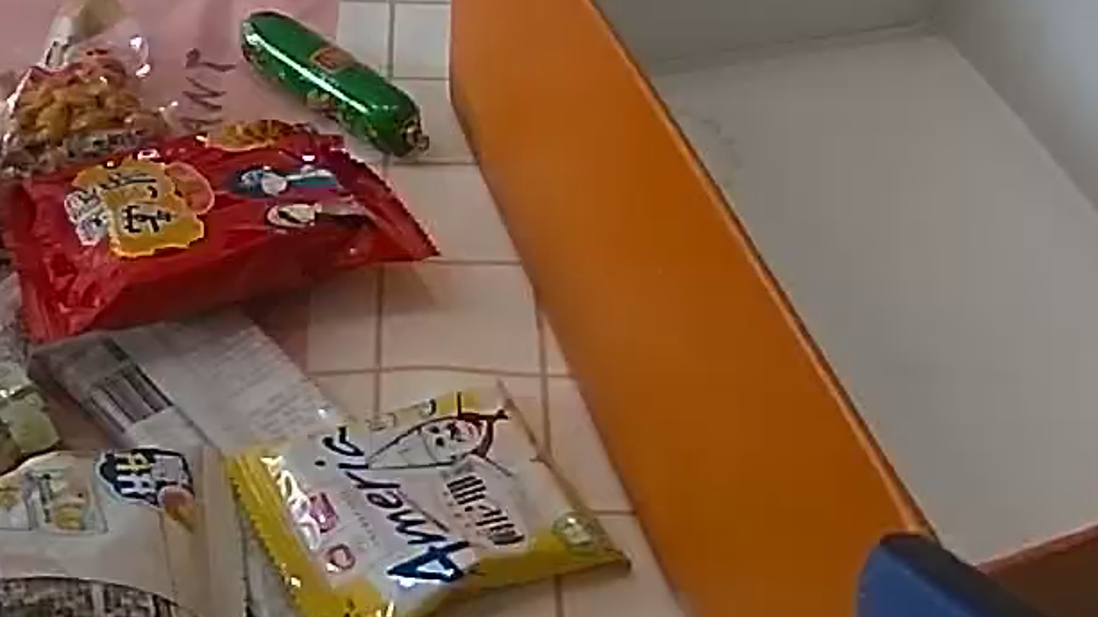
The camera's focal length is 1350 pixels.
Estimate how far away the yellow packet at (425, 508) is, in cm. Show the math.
True size ≈ 7.4 cm
Endpoints: (277, 571), (539, 461)
Apparent size = √((539 − 277)² + (571 − 461)²) = 284 px
Distance = focal length × true size ÷ apparent size = 1350 × 7.4 ÷ 284 = 35.2 cm
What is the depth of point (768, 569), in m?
0.276
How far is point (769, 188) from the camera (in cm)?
45.2
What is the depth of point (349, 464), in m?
0.342
